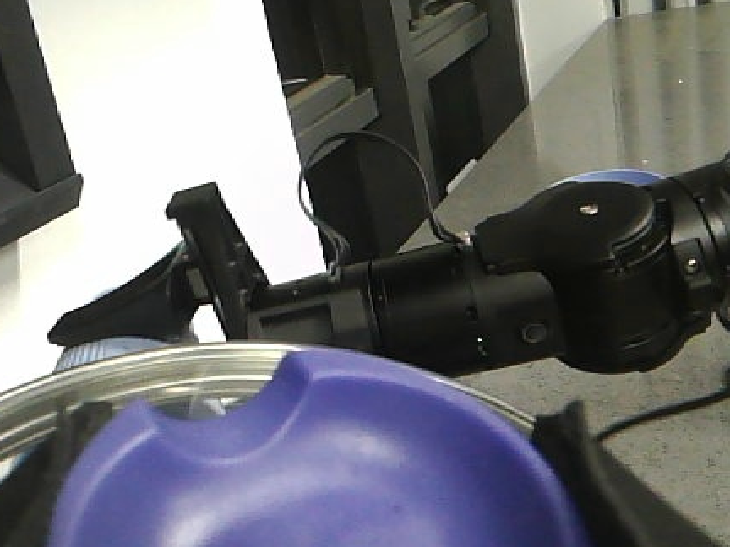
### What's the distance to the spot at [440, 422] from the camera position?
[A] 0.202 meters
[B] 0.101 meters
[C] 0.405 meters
B

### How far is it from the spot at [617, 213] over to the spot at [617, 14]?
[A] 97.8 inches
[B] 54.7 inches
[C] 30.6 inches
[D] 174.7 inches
A

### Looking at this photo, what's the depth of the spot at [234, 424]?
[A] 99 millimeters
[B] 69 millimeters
A

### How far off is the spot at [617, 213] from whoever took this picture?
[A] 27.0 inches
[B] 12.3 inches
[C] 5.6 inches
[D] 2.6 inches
B

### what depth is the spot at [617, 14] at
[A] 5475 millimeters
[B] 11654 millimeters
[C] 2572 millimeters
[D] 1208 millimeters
C

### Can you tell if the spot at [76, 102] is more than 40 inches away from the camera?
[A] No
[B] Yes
A

